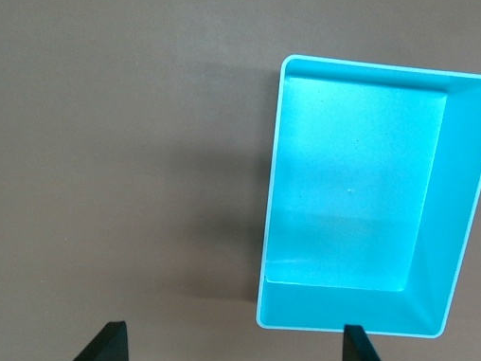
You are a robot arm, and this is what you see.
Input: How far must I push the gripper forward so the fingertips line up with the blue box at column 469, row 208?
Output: Around 26.4cm
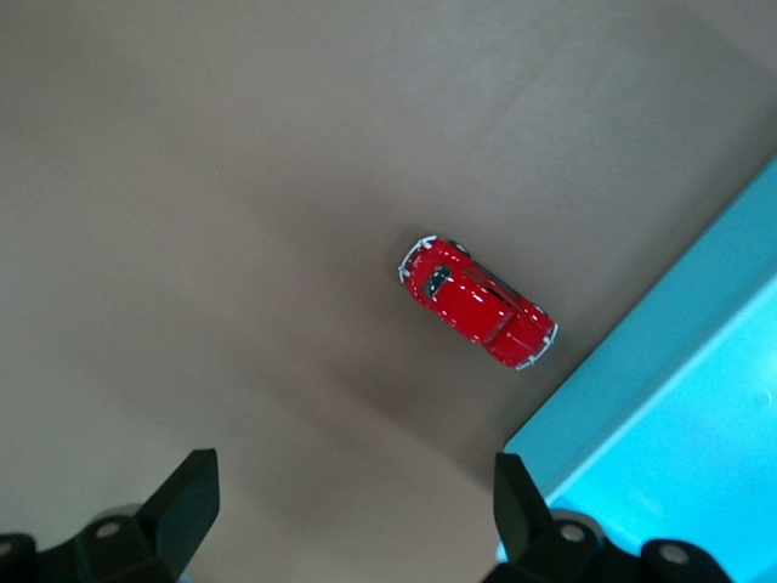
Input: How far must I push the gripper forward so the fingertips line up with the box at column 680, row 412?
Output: Around 16.8cm
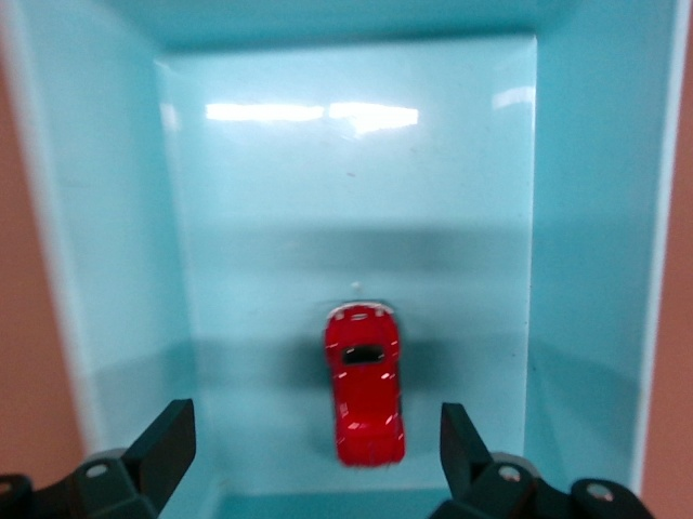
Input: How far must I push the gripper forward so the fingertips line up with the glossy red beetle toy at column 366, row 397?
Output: Around 7.9cm
